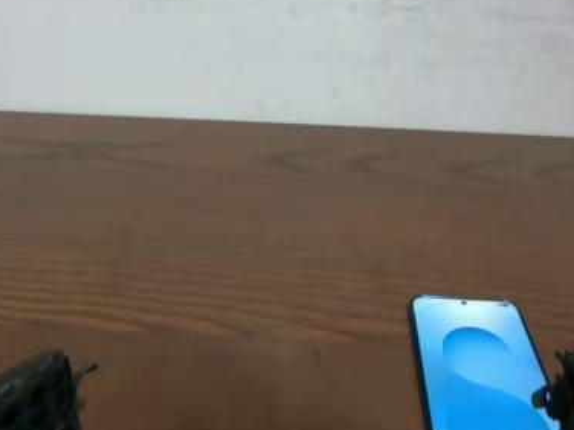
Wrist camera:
the spot at [373, 121]/the spot at [544, 183] farther from lens - The spot at [373, 121].
estimated 3D distance, the spot at [341, 145] to the spot at [351, 209] - 5.2 inches.
the spot at [351, 209] camera distance - 17.6 inches.
the spot at [197, 284] camera distance - 14.3 inches.
